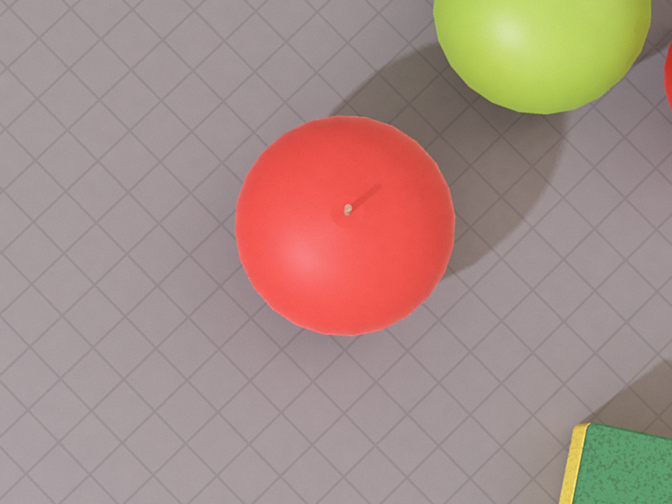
Input: From where this photo was taken, how far away is the point at (158,447)? Answer in centimetres. Round it. Spell it out.
Output: sixty-nine centimetres
Input: i need the depth for the point at (243,177)
Answer in centimetres. Round it. Spell it out.
Output: seventy centimetres
Input: Is the camera more than 200 centimetres away from the point at (432,68)? True or false?
Output: false
Input: Where along the depth axis is the point at (283,224), counting from the camera? Answer in centimetres. Round it. Spell it out.
Output: sixty-three centimetres
Input: Could you estimate how far the point at (182,194) is from the camera? Answer in centimetres. Round it. Spell it out.
Output: seventy centimetres
